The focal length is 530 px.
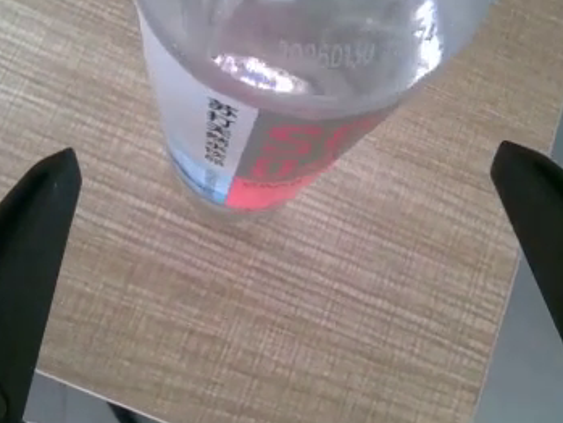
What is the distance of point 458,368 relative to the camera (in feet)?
0.770

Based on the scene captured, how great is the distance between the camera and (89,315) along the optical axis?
0.701 feet

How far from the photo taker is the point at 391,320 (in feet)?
0.765

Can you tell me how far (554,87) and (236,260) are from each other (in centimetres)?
17.5

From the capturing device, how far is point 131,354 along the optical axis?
0.214 metres

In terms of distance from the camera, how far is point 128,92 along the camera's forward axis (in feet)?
0.755

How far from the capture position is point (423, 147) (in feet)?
0.810

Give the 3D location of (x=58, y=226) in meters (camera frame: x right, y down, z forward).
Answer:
(-0.046, 0.003, 0.106)

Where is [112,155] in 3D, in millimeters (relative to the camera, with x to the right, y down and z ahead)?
(-73, -24, 225)

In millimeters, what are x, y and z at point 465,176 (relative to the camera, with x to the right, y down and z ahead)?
(84, -16, 248)

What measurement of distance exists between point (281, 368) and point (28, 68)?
171 mm

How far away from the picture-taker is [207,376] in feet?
0.714

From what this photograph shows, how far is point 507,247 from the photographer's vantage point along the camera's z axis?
0.247 meters

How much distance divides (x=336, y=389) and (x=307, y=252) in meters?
0.058

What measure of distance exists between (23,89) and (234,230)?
112 mm

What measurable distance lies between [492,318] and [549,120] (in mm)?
99

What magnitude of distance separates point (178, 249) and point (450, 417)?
0.135 m

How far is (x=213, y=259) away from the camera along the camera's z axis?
0.225m
